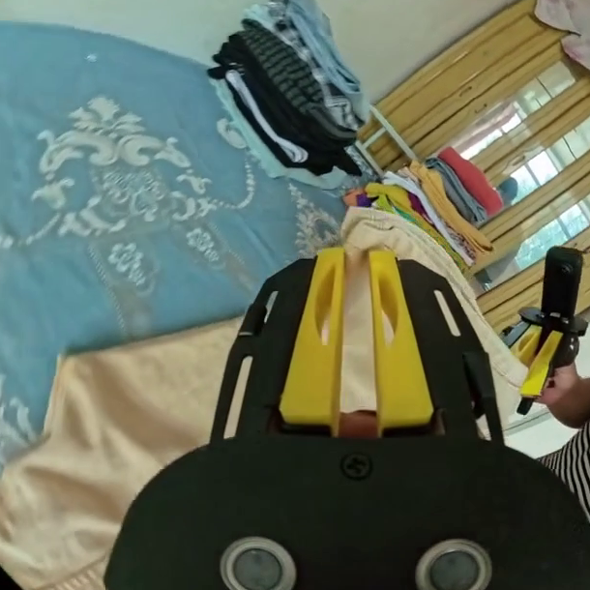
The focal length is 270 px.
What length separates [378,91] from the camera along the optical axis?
156.0 cm

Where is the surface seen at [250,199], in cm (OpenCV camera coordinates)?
(-11.2, -22.5, 63.3)

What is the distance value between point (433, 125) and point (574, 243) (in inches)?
55.63

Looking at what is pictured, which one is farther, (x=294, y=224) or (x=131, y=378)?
(x=294, y=224)

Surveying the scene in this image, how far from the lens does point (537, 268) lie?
4.910 feet

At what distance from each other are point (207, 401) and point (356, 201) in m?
0.870

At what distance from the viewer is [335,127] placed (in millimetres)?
748

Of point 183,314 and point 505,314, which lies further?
point 505,314

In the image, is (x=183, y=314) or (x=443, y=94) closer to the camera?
(x=183, y=314)

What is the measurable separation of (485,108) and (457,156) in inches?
27.59

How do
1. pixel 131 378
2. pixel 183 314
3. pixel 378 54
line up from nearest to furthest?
1. pixel 131 378
2. pixel 183 314
3. pixel 378 54

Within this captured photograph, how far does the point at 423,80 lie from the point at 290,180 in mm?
1590

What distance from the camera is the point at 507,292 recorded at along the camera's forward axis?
1.707m

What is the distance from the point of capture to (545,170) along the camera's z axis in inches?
48.65

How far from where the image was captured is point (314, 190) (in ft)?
2.965

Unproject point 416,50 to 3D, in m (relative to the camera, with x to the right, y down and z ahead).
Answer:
(0.724, -1.629, 1.209)

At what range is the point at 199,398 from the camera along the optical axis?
327 millimetres

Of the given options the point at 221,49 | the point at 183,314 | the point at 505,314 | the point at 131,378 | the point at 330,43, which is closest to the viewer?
the point at 131,378

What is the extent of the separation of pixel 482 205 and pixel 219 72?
4.583ft

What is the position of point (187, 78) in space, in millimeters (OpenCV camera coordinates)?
(-382, -650, 663)

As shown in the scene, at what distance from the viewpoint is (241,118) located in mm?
740

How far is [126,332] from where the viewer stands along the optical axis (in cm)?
32.3

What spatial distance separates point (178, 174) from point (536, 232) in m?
2.221
